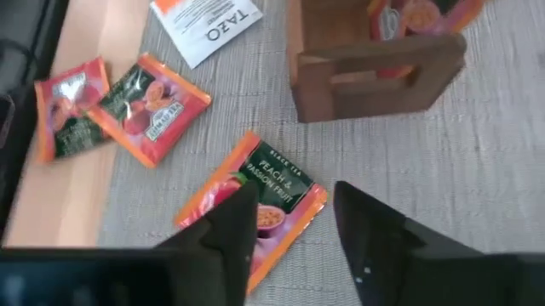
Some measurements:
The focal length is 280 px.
Going straight from the spot at pixel (392, 263) to the peach-and-passionfruit sachet @ (285, 189) covers 99 millimetres.
Going straight from the spot at pixel (57, 187) to the spot at pixel (262, 93) covers 166 millimetres.
Going straight from the spot at pixel (241, 137) to the spot at pixel (315, 123) covers 49 millimetres.
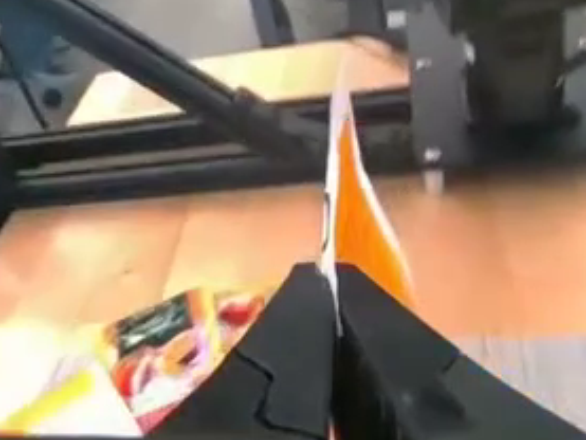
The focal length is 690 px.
Going straight from the spot at pixel (227, 121) to the spot at pixel (83, 297) covers 135 millimetres.
Going straight from the spot at pixel (254, 337) to the spot at pixel (70, 147) covers 450 millimetres.
Going straight from the spot at pixel (182, 282) to the spot at pixel (352, 307) covers 314 millimetres.
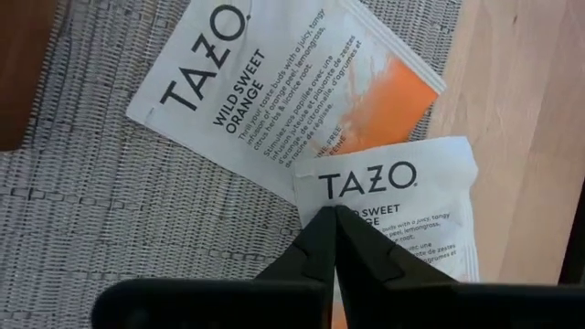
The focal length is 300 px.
Going straight from the mat @ (263, 212) to the spot at pixel (271, 261) covers 14 millimetres.
Going straight from the spot at pixel (396, 249) to the spot at pixel (514, 164) covers 63 millimetres.
Going straight from the spot at pixel (470, 263) to the spot at pixel (513, 24) covers 79 millimetres.
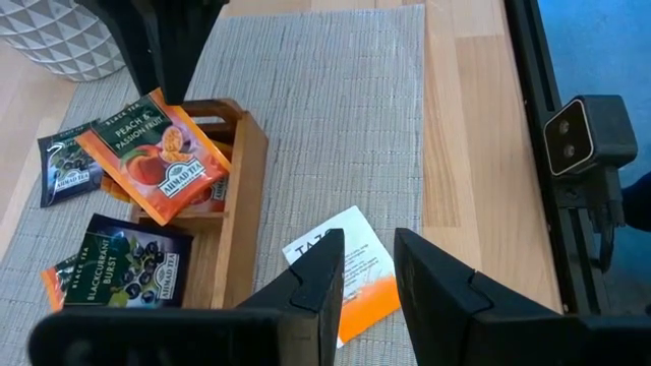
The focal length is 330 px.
Going straight from the spot at pixel (62, 180) to the white-and-orange sachet @ (366, 272) covers 292 millimetres.
Going straight from the spot at pixel (451, 165) to the spot at pixel (484, 343) covers 231 millimetres.
Going straight from the spot at pixel (74, 46) to the spot at pixel (74, 209) covers 156 millimetres.
